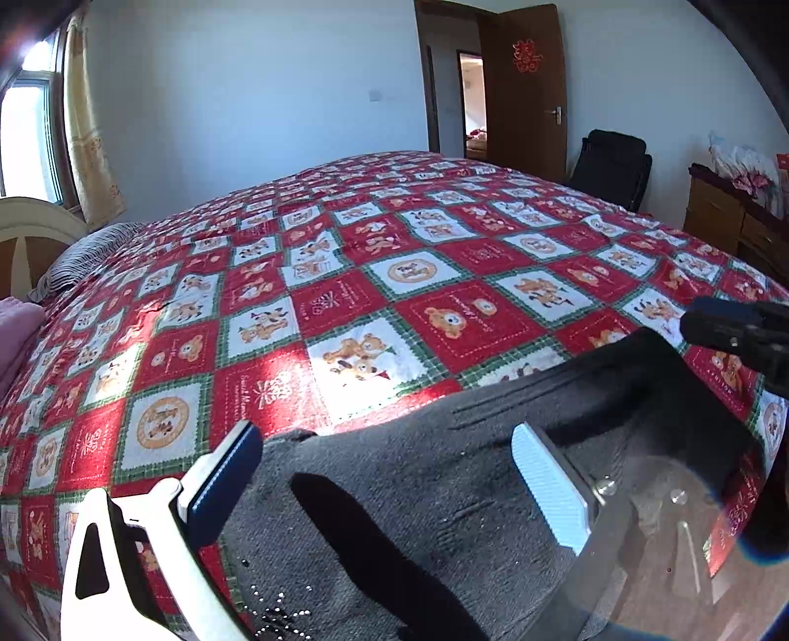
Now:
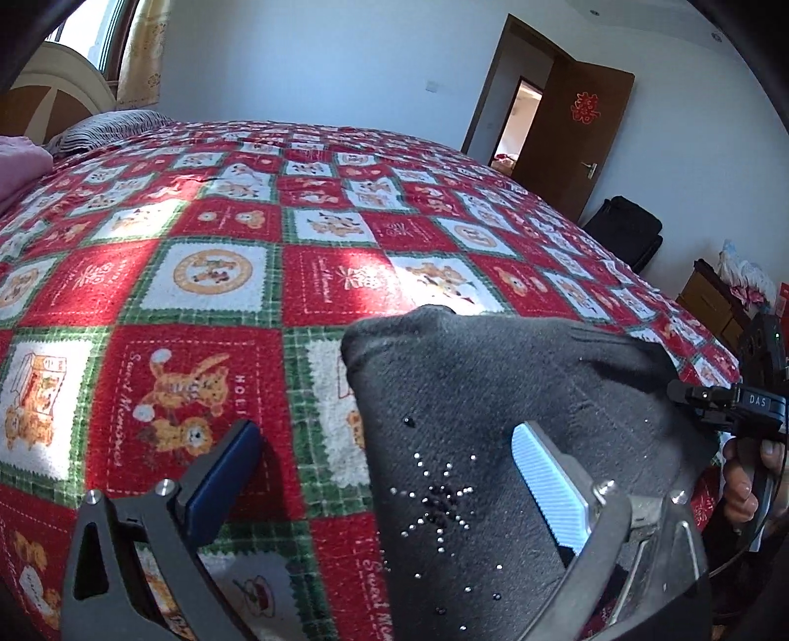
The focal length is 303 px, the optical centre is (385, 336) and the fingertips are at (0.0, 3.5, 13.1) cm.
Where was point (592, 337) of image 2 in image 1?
[489, 410]
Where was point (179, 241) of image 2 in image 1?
[139, 397]
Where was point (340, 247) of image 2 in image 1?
[263, 355]
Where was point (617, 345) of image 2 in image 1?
[536, 400]
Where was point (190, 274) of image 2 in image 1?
[147, 430]
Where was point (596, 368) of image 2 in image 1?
[501, 449]
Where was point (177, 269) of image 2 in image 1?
[139, 427]
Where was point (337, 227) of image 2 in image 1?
[264, 326]
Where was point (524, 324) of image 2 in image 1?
[371, 436]
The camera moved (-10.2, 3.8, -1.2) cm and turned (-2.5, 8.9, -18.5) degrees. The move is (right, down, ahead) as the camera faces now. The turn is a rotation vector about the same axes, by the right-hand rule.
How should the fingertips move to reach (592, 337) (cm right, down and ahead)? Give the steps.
Same point in image 1: (489, 410)
Lens distortion: too large to triangulate
Depth by eye ~ 14.3 cm
Right of the camera ~ 11.8 cm
Down from the camera ~ 0.0 cm
Offset = (right, down, depth) - fingertips = (11.8, 0.0, 14.3) - (0.0, 3.5, 13.1) = (11.8, -3.5, 1.2) cm
If I closed now, would that point be between the fingertips? no
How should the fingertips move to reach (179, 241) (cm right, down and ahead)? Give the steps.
Same point in image 1: (139, 397)
Lens distortion: too large to triangulate
Depth by eye ~ 17.7 cm
Right of the camera ~ -15.1 cm
Down from the camera ~ -7.0 cm
Offset = (right, down, depth) - fingertips = (-15.1, -7.0, 17.7) - (0.0, 3.5, 13.1) = (-15.1, -10.5, 4.6) cm
If I closed now, would that point be between the fingertips? no
